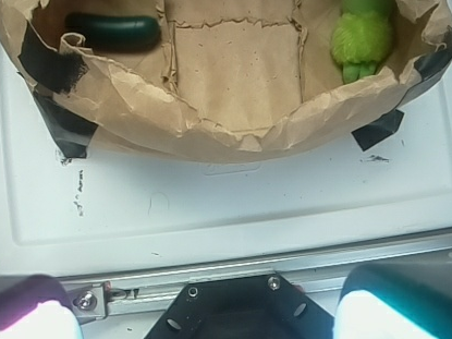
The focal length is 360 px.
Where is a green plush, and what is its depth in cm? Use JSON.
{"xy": [363, 35], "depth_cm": 26.0}
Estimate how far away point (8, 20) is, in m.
0.166
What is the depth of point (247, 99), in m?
0.293
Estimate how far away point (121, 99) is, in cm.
17.0
